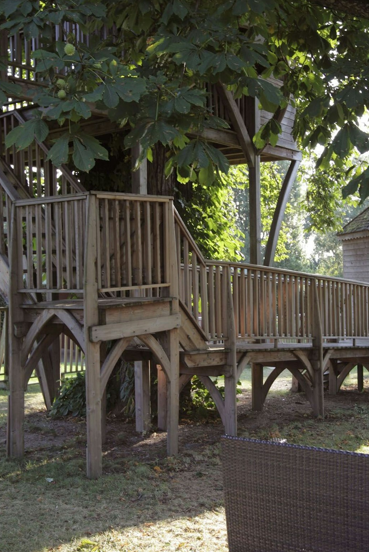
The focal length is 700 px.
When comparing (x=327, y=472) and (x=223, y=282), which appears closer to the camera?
(x=327, y=472)

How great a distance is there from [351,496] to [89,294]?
4040 millimetres

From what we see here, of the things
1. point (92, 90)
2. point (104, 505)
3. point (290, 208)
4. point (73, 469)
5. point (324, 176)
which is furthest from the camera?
point (290, 208)

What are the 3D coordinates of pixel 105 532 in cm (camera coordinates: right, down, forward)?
(-63, 207, 582)

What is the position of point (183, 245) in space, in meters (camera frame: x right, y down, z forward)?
(-0.01, -0.40, 8.98)

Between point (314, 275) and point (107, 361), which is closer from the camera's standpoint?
point (107, 361)

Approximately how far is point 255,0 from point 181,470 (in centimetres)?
519

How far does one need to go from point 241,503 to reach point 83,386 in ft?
22.9

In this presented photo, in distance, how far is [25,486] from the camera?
7292mm

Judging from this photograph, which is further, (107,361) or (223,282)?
(223,282)

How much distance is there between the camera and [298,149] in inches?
566

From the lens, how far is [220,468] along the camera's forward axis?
7960 mm

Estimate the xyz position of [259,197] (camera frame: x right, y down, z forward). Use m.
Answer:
(1.41, -1.48, 12.93)

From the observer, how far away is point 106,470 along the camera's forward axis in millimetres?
7858

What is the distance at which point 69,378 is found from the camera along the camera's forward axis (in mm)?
12081

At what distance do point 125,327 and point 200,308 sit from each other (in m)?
1.82

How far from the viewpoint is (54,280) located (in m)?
9.64

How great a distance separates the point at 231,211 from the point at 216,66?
11362 millimetres

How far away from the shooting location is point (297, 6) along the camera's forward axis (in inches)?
239

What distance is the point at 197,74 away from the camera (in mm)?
4992

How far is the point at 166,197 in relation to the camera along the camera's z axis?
332 inches

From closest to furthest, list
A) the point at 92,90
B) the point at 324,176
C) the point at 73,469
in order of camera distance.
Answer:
the point at 92,90, the point at 73,469, the point at 324,176

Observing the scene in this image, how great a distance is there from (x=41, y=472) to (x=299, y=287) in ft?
16.0
